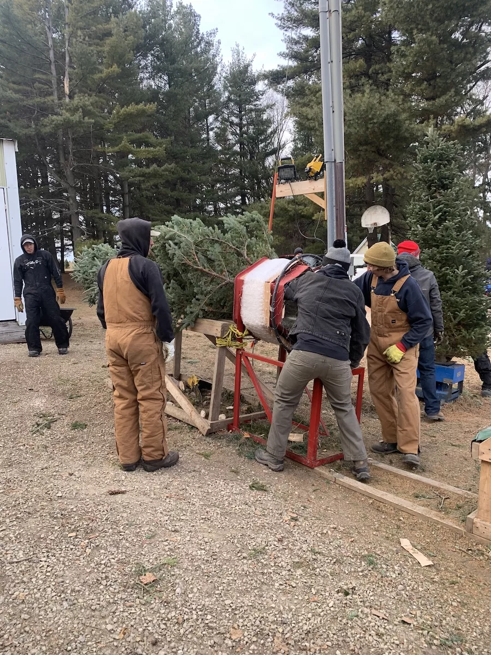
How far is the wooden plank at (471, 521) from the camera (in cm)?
318.6
